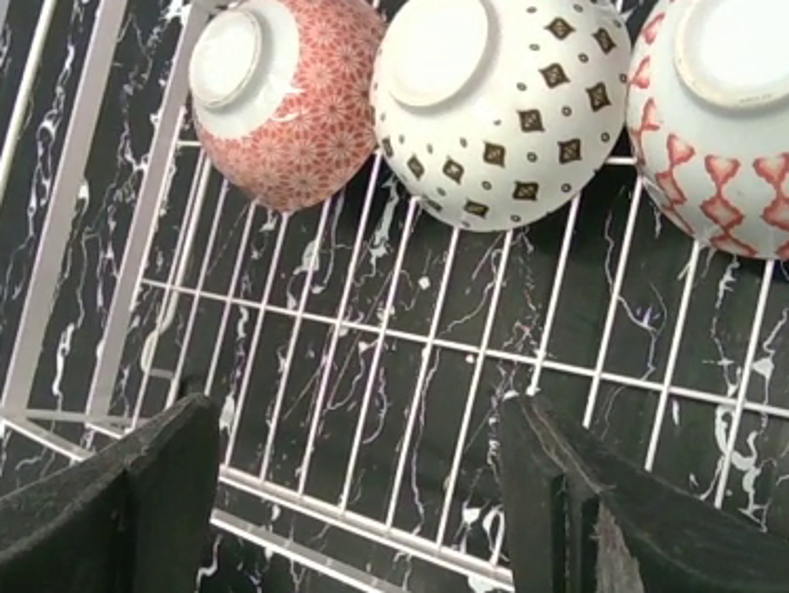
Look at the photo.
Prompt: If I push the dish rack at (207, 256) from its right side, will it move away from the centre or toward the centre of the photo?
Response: away from the centre

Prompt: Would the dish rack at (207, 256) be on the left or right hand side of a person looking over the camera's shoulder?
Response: left

